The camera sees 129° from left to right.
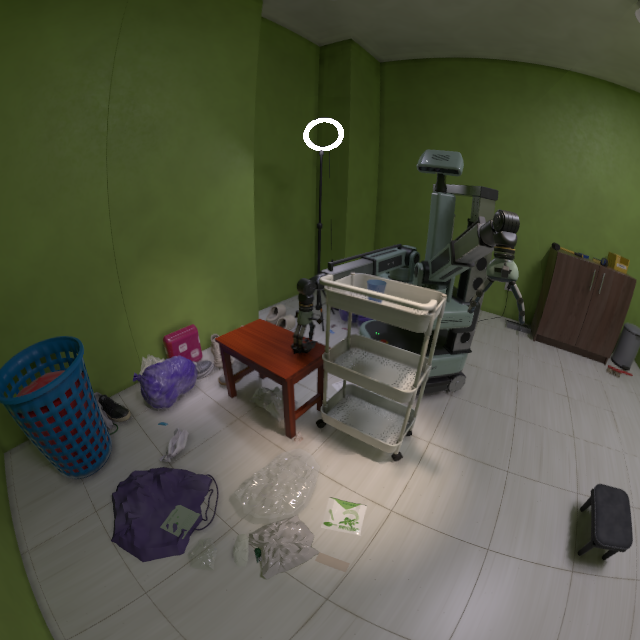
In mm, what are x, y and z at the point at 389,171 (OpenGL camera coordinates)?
(728, 1556, -2644)

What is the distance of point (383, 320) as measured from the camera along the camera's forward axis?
2.741 ft

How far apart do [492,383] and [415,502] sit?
0.998 metres

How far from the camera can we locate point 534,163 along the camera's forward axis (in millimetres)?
1761

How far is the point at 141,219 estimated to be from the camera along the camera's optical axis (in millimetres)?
1209

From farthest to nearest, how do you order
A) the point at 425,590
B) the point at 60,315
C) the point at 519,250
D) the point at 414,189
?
the point at 414,189, the point at 519,250, the point at 60,315, the point at 425,590

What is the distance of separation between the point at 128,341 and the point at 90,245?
56.7 centimetres

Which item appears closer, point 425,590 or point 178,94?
point 425,590

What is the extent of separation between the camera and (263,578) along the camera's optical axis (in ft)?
1.971

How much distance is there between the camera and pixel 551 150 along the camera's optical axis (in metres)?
1.606

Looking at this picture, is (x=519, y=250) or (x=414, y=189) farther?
(x=414, y=189)

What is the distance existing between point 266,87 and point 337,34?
944 millimetres

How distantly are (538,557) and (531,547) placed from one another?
0.054 metres

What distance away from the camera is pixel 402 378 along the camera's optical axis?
102.4cm

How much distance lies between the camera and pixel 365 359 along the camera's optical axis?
1142mm

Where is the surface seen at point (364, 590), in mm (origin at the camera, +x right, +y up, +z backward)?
(133, -809, -570)

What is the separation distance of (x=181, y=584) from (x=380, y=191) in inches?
130.96

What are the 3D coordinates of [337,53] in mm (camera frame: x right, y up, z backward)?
(164, 2493, -1831)

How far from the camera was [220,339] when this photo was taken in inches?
48.98

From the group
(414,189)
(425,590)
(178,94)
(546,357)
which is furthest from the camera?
(414,189)

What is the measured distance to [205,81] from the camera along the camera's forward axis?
3.787 ft

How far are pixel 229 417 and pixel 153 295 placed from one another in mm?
792
